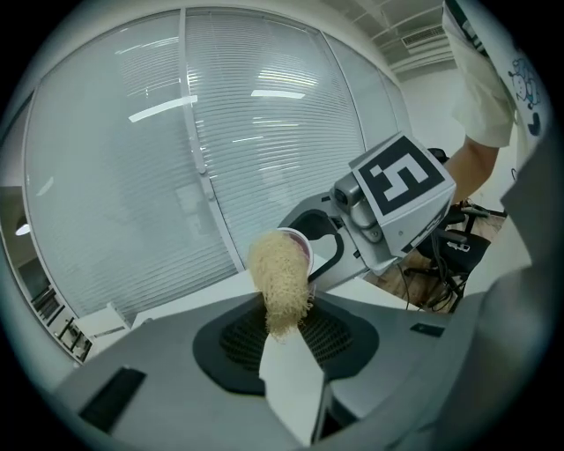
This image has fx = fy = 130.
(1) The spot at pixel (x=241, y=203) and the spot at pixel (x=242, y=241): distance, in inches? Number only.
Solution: 6.5
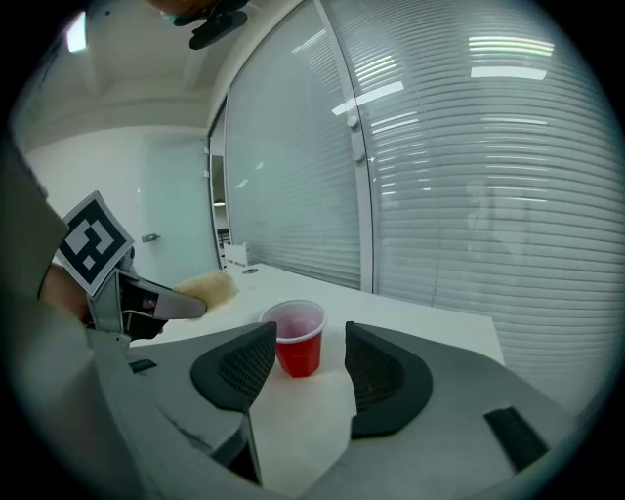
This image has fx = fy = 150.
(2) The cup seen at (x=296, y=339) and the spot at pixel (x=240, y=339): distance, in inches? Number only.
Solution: 2.9
